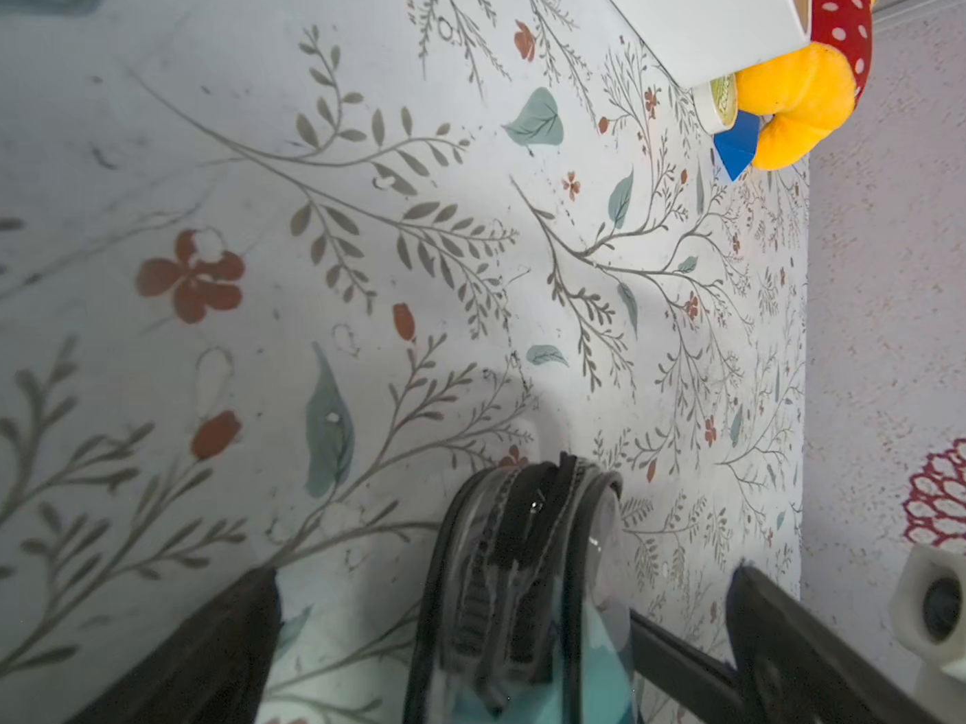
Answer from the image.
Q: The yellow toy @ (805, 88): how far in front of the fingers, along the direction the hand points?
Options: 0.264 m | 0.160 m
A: 0.264 m
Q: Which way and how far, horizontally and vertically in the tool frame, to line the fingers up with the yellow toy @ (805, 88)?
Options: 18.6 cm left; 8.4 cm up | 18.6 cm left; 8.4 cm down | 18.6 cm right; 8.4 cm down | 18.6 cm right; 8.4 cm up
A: 18.6 cm right; 8.4 cm up
